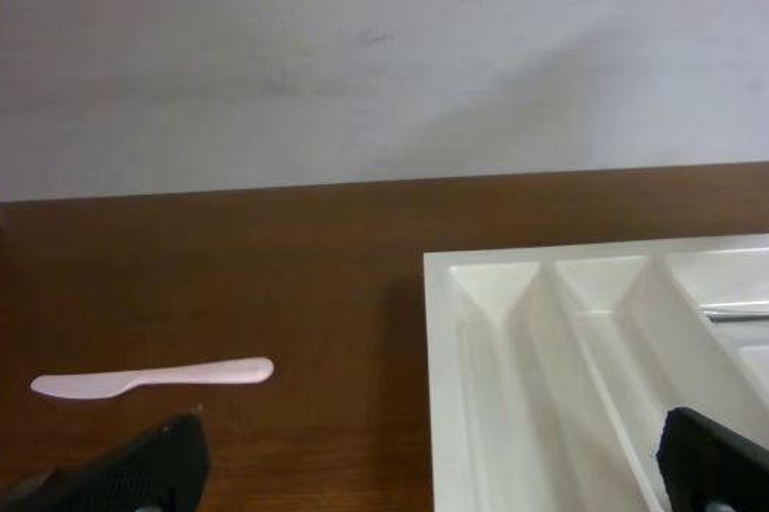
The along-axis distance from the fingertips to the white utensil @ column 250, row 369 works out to 0.203 m.
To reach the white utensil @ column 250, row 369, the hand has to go left.
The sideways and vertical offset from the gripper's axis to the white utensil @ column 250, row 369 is 0.133 m left and 0.144 m down.
